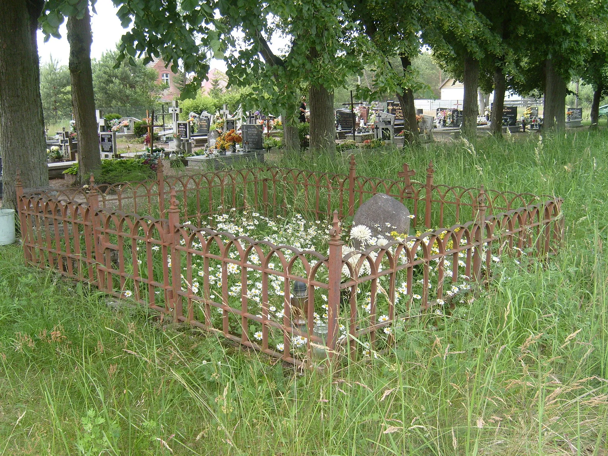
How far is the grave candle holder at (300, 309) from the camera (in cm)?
364.1
